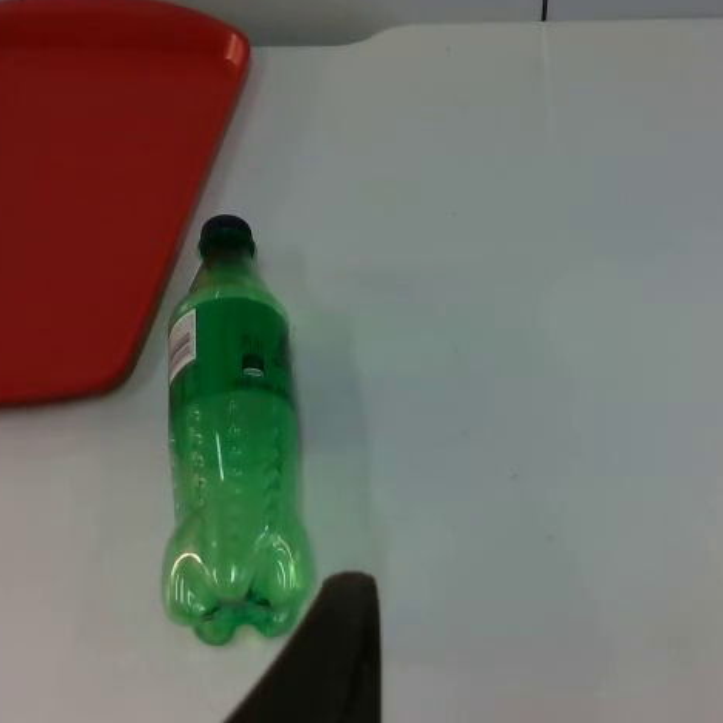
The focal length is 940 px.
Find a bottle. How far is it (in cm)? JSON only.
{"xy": [238, 560], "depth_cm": 38.1}
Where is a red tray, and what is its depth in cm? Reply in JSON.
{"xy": [79, 107], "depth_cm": 65.5}
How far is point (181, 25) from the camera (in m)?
0.691
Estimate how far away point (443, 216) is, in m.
0.579
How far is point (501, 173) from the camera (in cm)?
60.5
